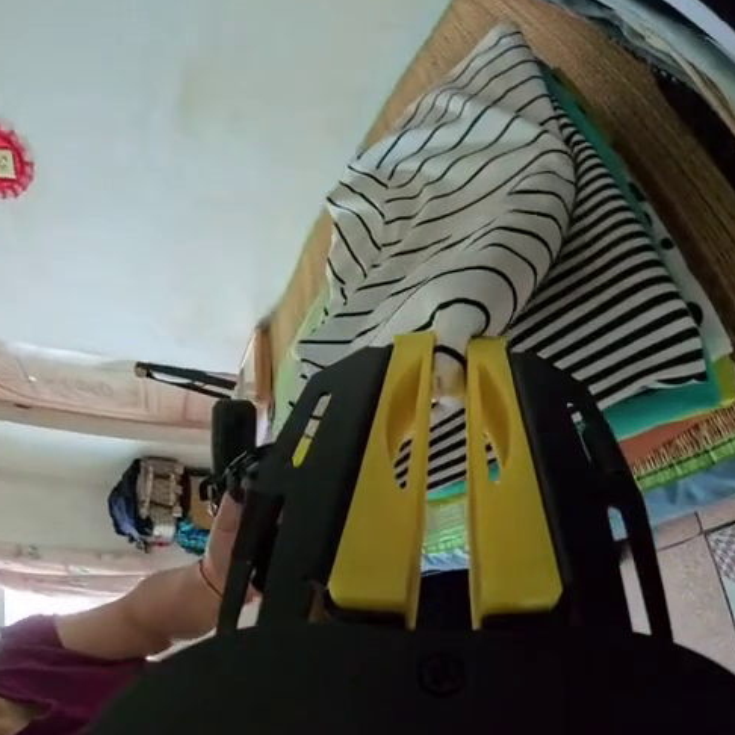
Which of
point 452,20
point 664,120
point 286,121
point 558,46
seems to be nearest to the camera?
point 664,120

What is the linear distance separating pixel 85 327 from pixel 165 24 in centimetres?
136.9

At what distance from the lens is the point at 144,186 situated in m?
1.149

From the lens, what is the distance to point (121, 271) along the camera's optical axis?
145.1 centimetres

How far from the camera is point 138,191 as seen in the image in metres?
1.161

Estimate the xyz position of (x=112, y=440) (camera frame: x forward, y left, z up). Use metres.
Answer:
(2.824, 1.857, -0.525)

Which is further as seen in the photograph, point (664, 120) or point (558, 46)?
point (558, 46)

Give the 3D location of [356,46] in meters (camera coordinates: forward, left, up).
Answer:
(0.849, 0.059, 0.757)

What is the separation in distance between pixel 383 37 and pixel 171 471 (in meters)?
3.134

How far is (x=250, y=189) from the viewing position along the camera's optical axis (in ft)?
3.991

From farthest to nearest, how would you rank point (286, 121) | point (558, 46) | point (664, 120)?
point (286, 121)
point (558, 46)
point (664, 120)

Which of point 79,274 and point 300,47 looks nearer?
point 300,47

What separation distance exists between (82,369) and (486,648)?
8.753ft

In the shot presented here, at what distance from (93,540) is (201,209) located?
3397 millimetres

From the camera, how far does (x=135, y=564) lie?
3263 mm

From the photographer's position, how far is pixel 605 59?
1.162 ft

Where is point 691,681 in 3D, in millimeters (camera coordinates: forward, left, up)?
(37, -41, -44)

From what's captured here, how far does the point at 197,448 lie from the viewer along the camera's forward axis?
3.042m

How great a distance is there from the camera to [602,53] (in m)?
0.359

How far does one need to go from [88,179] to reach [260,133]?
0.562 m

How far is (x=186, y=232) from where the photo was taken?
133.5 cm

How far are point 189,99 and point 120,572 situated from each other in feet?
12.179

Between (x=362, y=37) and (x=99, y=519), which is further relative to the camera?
(x=99, y=519)
